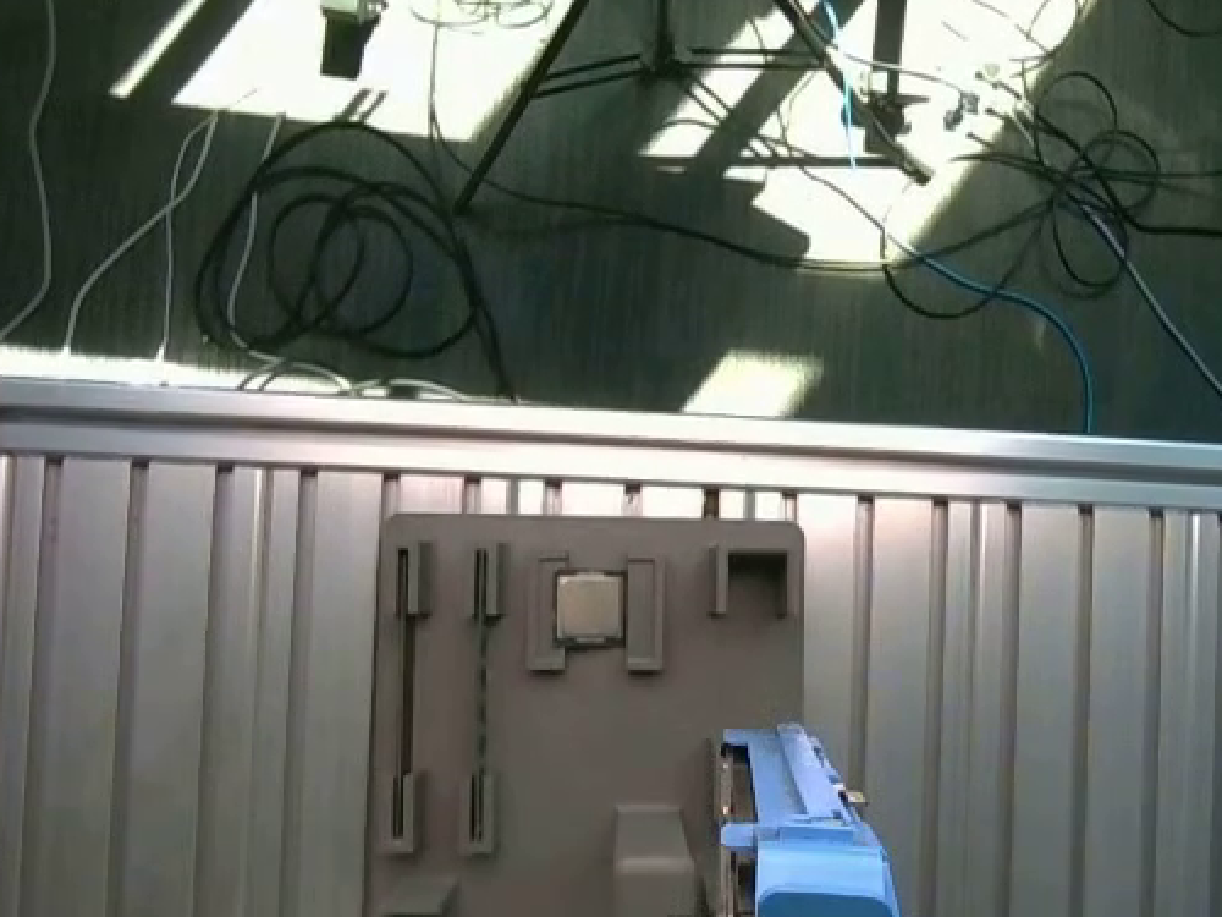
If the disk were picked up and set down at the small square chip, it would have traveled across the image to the left.
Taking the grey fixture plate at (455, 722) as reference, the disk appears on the right side in the photo.
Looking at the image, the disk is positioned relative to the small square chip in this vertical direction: down.
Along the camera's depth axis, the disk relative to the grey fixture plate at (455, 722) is closer.
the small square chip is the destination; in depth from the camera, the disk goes farther
